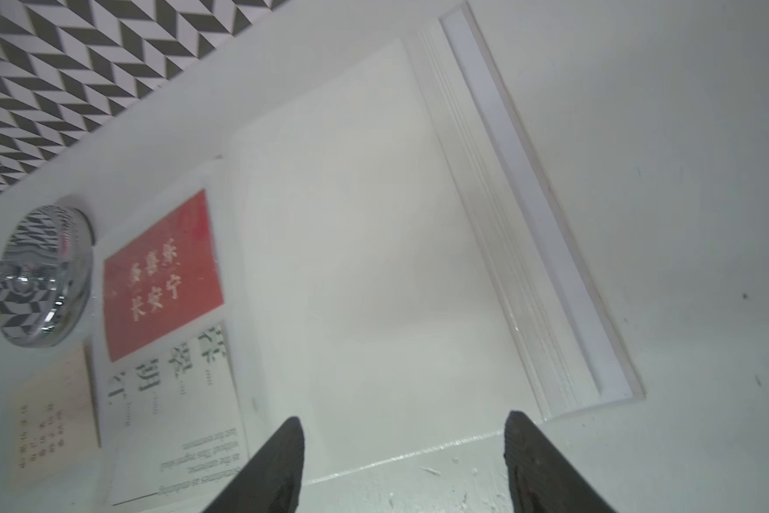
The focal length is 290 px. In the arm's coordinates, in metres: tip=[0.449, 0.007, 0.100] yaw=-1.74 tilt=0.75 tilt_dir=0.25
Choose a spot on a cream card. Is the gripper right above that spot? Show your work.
Cream card: at (52, 416)
Spot straight below the gripper: (432, 381)
Gap right in the picture ≈ -0.393 m
Gap up in the picture ≈ -0.060 m
Picture right, in the arm's axes = (cos(yaw), sin(yaw)) = (cos(-1.74), sin(-1.74)) = (-0.168, -0.986)
Picture up, in the arm's axes = (-sin(yaw), cos(yaw)) = (0.986, -0.168)
Move = gap right × picture right + gap up × picture up = -0.393 × (-0.168, -0.986) + (-0.060) × (0.986, -0.168) = (0.007, 0.398) m
Target = tip + move = (0.449, 0.007) + (0.007, 0.398) = (0.456, 0.405) m
Length of the move = √(0.007² + 0.398²) = 0.398 m
Lined up (within 0.02 m)? 0.398 ≥ 0.02, so no
